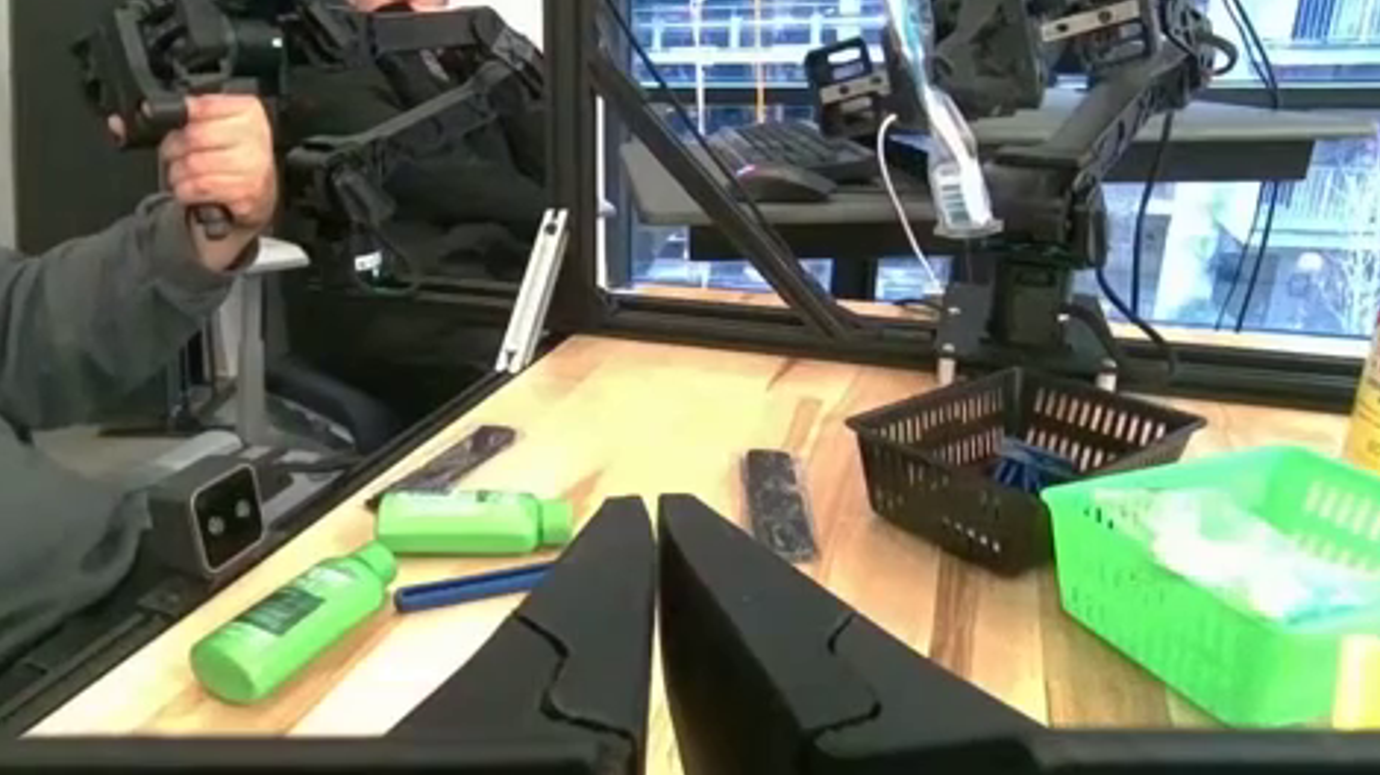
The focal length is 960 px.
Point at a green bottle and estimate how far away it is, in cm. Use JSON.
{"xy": [245, 659], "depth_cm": 36.4}
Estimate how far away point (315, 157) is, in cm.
86.1
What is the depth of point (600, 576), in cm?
8.2
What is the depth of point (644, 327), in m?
0.821
